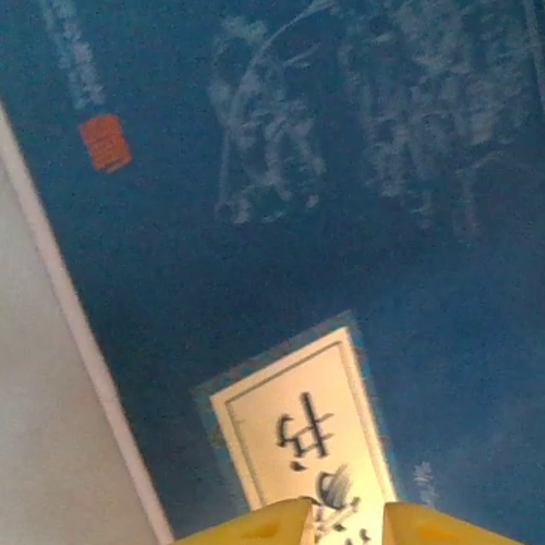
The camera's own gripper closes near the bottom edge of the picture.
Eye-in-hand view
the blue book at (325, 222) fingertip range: 0.053 m
